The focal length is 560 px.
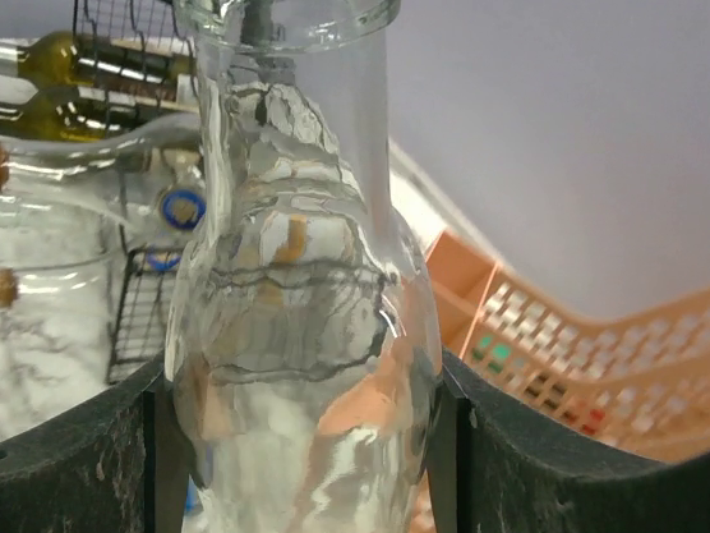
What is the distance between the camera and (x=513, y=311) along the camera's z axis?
1.852 ft

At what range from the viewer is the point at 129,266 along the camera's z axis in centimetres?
31.2

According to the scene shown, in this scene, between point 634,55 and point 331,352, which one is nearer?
point 331,352

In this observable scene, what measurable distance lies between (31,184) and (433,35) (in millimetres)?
560

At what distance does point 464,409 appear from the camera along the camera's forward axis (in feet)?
0.320

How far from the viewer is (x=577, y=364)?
1.845 ft

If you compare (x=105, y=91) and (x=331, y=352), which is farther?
(x=105, y=91)

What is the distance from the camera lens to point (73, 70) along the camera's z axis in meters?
0.503

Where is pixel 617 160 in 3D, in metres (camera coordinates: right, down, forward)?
(0.277, -0.112, 0.597)

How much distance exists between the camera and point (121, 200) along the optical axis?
0.306m

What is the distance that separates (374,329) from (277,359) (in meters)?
0.018

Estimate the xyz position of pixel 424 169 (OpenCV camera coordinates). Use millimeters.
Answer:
(96, -134, 778)

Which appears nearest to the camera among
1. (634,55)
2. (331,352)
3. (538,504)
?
(538,504)

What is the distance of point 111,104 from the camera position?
0.468 meters

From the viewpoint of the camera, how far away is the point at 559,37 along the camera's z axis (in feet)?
1.981

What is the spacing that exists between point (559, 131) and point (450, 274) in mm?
222

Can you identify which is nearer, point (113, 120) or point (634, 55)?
point (113, 120)

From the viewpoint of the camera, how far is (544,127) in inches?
25.26

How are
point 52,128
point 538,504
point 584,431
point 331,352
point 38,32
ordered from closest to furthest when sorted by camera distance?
point 538,504
point 331,352
point 52,128
point 584,431
point 38,32

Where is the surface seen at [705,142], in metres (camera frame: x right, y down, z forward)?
(0.333, -0.118, 0.538)

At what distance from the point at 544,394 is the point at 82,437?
1.593 feet

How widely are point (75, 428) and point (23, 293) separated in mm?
315

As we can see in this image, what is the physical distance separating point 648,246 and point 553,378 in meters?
0.210
